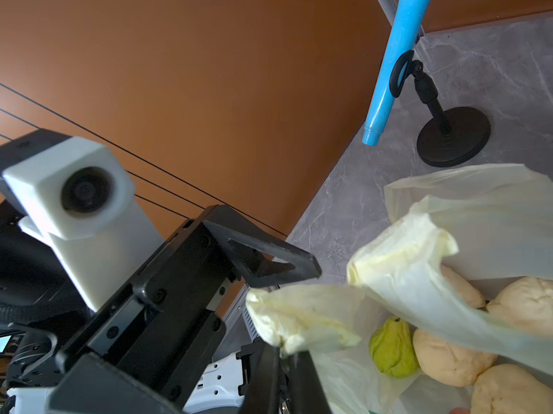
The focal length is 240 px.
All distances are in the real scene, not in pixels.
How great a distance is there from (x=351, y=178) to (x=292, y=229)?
21.7 cm

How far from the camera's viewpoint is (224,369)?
390mm

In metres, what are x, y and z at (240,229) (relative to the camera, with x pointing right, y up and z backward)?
(-0.023, -0.013, -0.158)

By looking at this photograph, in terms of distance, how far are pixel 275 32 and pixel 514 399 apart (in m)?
0.634

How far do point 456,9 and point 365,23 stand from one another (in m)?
0.194

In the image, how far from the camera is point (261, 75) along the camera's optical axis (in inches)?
20.87

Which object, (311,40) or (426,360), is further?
(311,40)

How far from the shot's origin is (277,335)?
86 mm

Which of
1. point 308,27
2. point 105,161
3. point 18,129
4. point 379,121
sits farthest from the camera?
point 308,27

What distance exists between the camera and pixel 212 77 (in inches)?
19.52

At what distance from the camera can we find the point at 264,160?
60.2 cm

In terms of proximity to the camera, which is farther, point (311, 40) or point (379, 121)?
point (311, 40)

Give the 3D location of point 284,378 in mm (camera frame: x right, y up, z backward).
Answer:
(3, -50, -76)

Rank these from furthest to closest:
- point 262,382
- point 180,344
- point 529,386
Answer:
1. point 529,386
2. point 180,344
3. point 262,382

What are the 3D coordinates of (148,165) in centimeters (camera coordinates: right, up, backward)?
(-26.3, 8.0, -50.9)

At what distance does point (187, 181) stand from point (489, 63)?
0.655 meters

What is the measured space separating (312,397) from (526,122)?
52.7 centimetres

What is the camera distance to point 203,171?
21.91 inches

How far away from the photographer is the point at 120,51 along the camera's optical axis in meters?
0.431

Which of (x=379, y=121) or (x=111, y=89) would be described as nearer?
(x=379, y=121)

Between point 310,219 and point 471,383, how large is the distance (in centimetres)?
43.7

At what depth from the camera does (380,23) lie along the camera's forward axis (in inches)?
23.19

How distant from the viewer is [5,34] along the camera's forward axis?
14.93 inches
